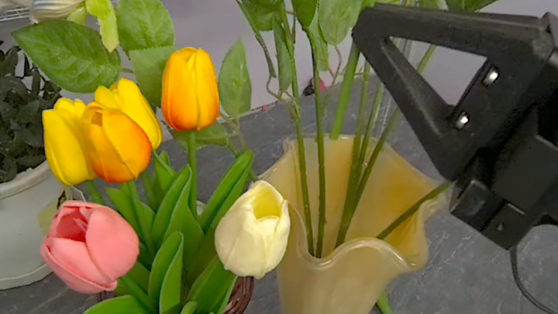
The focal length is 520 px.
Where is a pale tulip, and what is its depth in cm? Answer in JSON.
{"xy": [253, 229], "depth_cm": 23.1}
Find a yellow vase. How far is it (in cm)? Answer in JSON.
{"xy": [330, 287], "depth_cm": 38.3}
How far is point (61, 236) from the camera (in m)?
0.22
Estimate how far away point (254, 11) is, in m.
0.40
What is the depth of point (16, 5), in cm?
29.0
